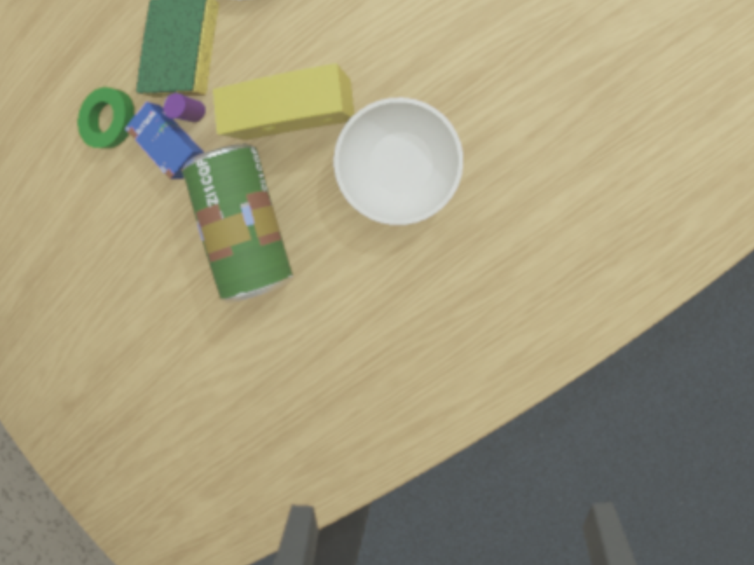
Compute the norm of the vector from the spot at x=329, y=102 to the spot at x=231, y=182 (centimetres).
~10 centimetres

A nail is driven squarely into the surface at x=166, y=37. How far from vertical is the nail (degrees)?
~0°

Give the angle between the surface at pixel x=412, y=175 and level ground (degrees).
~0°

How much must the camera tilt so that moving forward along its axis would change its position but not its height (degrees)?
~78°

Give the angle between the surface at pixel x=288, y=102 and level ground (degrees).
~0°

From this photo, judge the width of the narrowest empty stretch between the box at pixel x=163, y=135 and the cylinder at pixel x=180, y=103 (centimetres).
~1 centimetre

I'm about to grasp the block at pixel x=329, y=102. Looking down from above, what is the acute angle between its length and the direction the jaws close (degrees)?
~6°

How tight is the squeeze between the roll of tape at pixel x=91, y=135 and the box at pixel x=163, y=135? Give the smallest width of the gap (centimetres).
~1 centimetre

